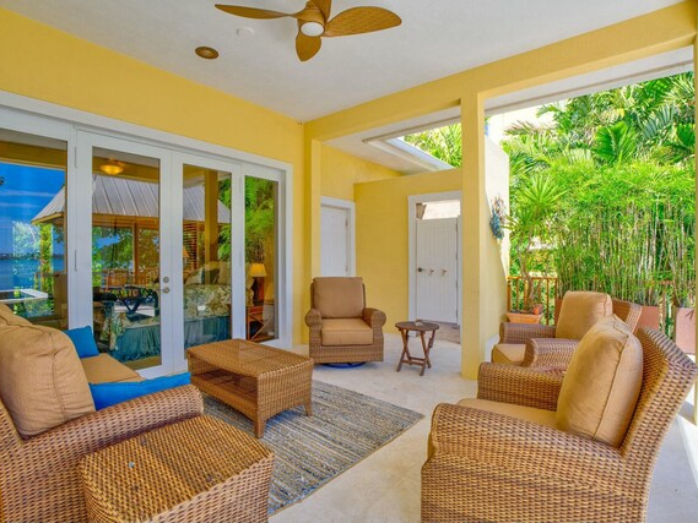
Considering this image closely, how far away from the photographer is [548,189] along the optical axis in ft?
15.4

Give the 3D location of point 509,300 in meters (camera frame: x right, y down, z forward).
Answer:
(2.59, 0.63, 6.12)

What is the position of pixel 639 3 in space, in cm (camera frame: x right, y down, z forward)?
(208, -185, 272)

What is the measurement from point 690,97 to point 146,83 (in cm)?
813

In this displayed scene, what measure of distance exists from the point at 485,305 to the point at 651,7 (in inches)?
104

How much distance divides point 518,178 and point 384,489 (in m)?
6.70

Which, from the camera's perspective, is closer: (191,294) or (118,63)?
(118,63)

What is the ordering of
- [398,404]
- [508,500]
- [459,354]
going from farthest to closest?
[459,354] → [398,404] → [508,500]

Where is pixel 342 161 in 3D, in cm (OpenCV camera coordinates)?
(-11, -167, 623)

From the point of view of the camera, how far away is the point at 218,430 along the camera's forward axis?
155 centimetres

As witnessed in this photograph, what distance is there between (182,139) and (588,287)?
15.5ft

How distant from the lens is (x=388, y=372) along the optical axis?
3.85 meters

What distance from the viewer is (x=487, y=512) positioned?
56.8 inches

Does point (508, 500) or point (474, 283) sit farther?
point (474, 283)

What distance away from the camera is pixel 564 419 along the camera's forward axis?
146 centimetres

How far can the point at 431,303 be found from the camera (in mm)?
6045

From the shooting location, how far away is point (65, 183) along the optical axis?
10.1 ft

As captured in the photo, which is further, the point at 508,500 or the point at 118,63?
the point at 118,63

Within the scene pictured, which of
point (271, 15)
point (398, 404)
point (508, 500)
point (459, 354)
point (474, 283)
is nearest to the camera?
point (508, 500)

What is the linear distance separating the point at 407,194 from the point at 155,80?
381cm

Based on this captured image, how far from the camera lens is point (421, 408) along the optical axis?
2.96 m

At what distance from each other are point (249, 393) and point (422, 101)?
330 cm

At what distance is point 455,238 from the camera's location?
19.4 feet
